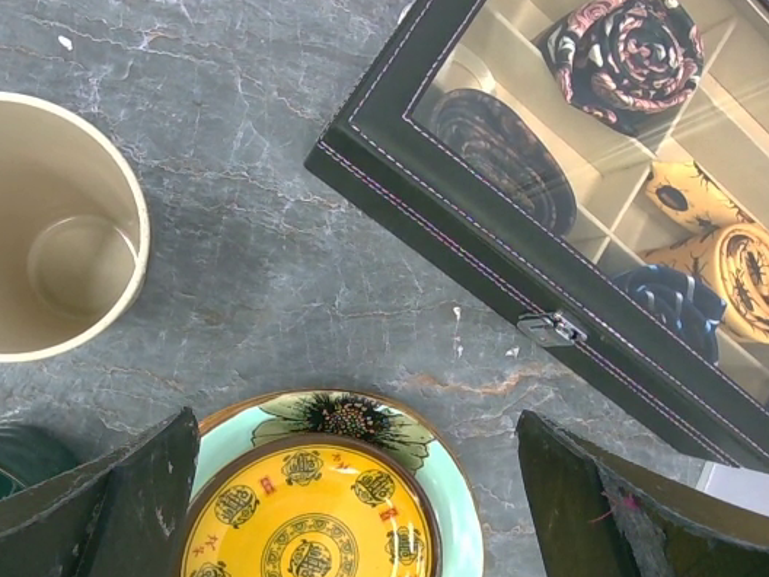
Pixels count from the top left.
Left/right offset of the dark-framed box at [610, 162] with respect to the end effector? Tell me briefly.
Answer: That's 14.3 centimeters to the right.
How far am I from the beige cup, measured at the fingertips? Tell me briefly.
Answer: approx 22.5 centimeters
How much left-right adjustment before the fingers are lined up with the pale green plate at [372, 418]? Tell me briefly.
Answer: 0.7 centimeters to the right.
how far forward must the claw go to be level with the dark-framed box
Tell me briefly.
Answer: I'd say 20.5 centimeters.
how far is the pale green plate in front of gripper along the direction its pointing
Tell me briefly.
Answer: The pale green plate: 9.5 centimeters.
